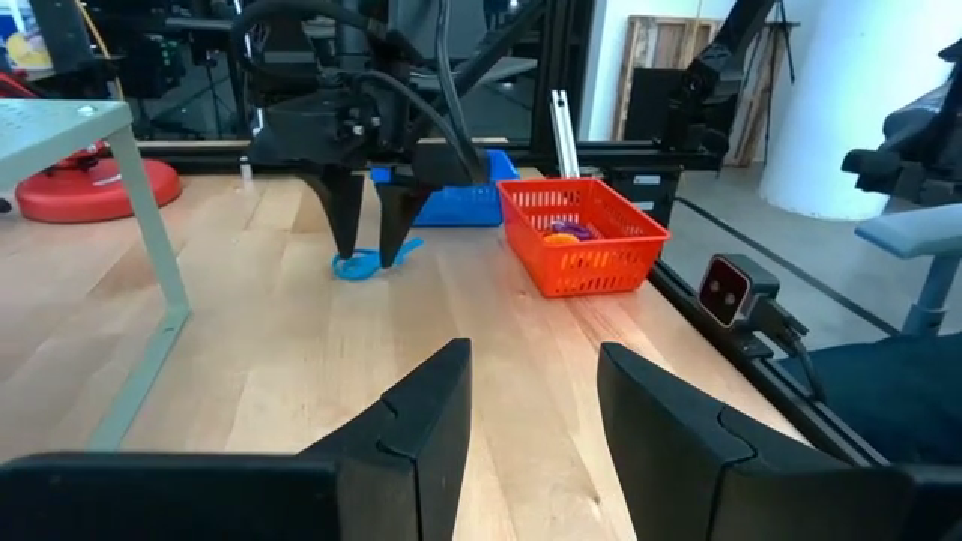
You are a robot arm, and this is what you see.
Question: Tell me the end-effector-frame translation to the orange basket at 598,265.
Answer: 3.2 inches right, 2.8 inches down, 11.0 inches forward

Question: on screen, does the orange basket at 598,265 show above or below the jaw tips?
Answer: above

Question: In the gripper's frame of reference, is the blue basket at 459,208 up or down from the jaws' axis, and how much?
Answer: 2.1 inches down

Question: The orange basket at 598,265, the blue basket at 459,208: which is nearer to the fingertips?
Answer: orange basket

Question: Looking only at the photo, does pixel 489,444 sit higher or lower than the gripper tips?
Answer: lower

